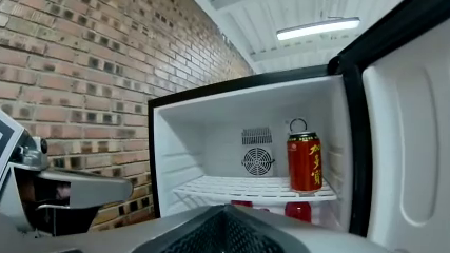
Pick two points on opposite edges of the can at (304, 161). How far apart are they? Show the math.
True span ≈ 6.1 cm
Edge pixels: (288, 163), (321, 160)
Apparent span = √((321 − 288)² + (163 − 160)²) = 33 px
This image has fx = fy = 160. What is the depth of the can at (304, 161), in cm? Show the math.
Depth = focal length × true span ÷ apparent span = 160 × 6.1 ÷ 33 = 29.6 cm
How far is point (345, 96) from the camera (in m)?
0.202
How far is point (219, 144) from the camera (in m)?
0.499
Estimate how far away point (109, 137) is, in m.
0.591
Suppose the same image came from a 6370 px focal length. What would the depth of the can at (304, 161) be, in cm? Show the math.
Depth = focal length × true span ÷ apparent span = 6370 × 6.1 ÷ 33 = 1177.5 cm
